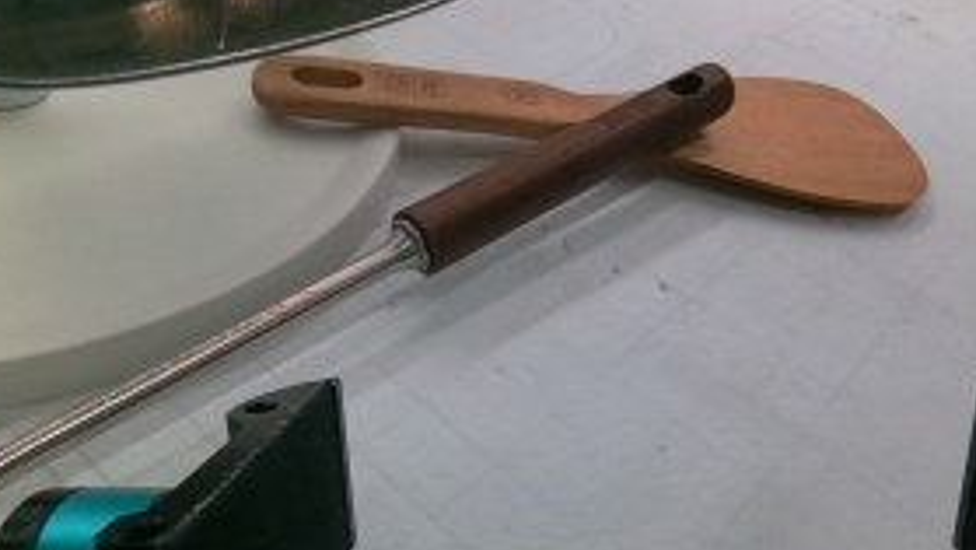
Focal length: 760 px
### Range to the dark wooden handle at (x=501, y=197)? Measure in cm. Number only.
19.1

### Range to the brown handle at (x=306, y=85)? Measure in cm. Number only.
22.3

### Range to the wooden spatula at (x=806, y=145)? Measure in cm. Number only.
26.3

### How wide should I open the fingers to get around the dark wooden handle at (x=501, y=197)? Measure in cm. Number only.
1.7

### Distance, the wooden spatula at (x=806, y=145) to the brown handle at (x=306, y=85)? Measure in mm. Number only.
165

